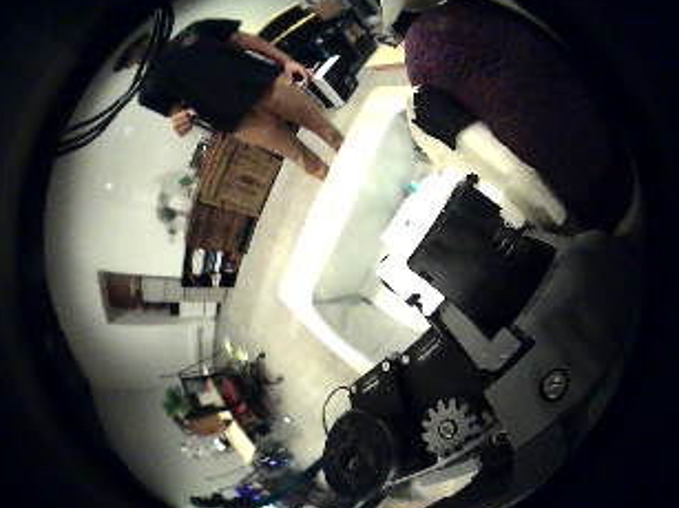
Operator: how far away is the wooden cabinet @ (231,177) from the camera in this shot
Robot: 5.3ft
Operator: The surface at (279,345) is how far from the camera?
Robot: 5.3ft
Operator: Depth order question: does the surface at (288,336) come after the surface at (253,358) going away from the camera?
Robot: No
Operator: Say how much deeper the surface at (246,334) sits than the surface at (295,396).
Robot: 1.9ft
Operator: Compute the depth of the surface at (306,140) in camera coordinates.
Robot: 5.4ft
